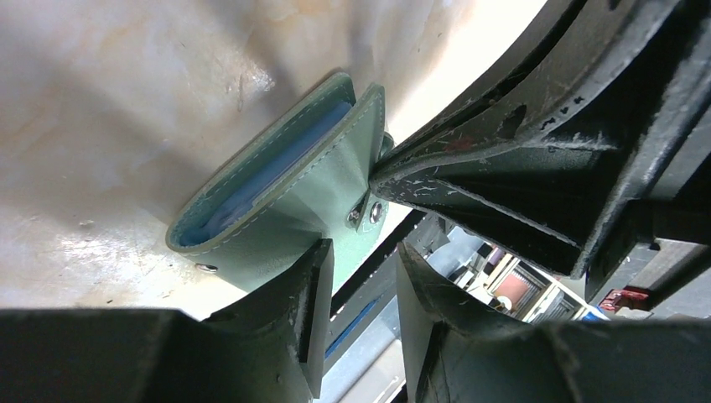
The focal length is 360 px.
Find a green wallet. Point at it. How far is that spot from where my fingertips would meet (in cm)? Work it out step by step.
Where the fingertips would meet: pixel (361, 248), depth ≈ 14.9 cm
Green wallet: pixel (314, 203), depth ≈ 12.2 cm
Forward = object depth - fingertip depth = 12.2 - 14.9 = -2.7 cm
Right of the fingertips ≈ -1.6 cm
Down from the fingertips ≈ -1.9 cm
Distance = sqrt(forward^2 + right^2 + down^2) = sqrt((-2.7)^2 + (-1.6)^2 + (-1.9)^2) = 3.7 cm
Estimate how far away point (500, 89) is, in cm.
9.9
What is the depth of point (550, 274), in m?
0.121
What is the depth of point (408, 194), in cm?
14.1
